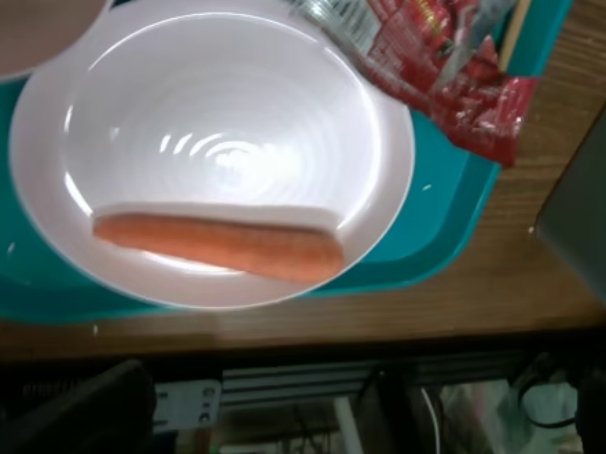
forward fingertip travel left to the red snack wrapper at pixel (390,30) = 129mm
the red snack wrapper at pixel (390,30) lateral displacement relative to the gripper = 10mm to the right
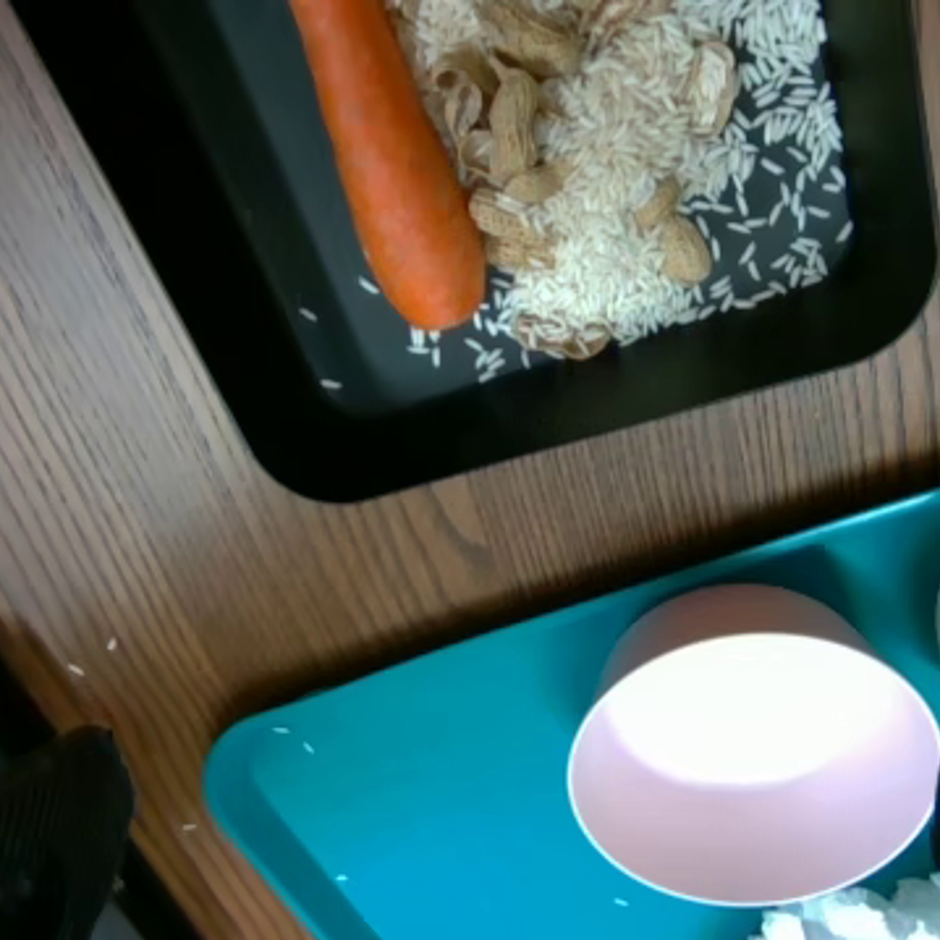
forward fingertip travel left to the black tray at pixel (197,116) = 180mm
the carrot at pixel (407,197) lateral displacement relative to the gripper = 32mm to the left
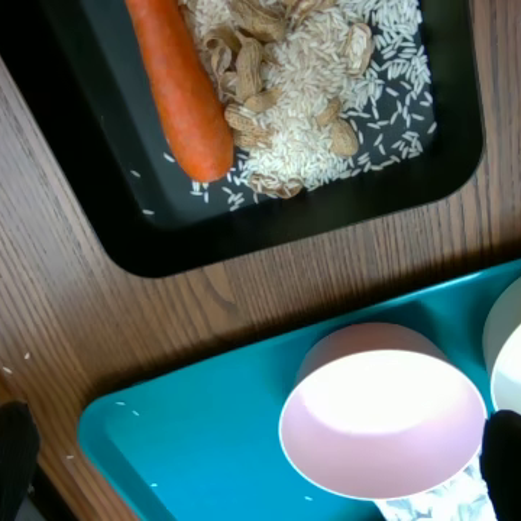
forward fingertip travel left to the black tray at pixel (64,41) = 180mm
the teal tray at pixel (177,433) lateral displacement relative to the gripper = 62mm to the left
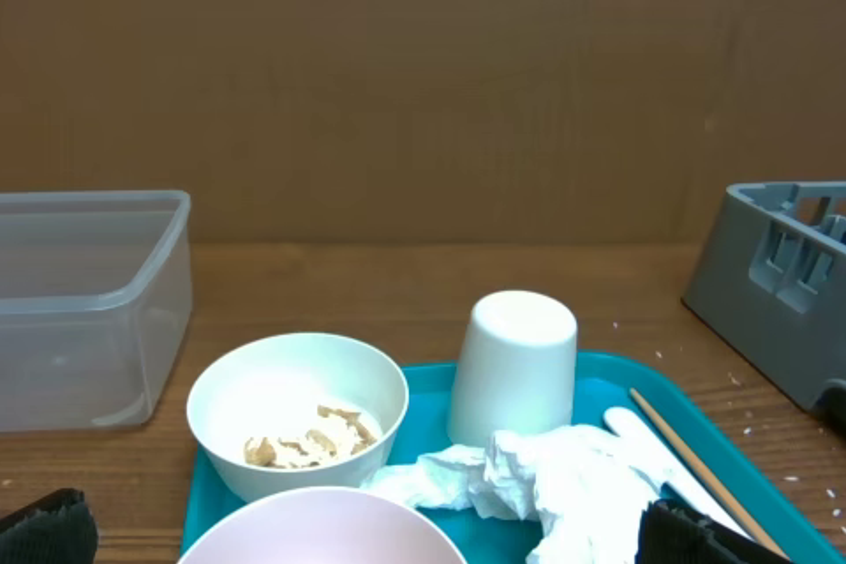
forward fingertip travel left to the teal tray at pixel (497,543) = 136mm
the white bowl at pixel (328,547) lateral displacement relative to the gripper = 17mm to the left
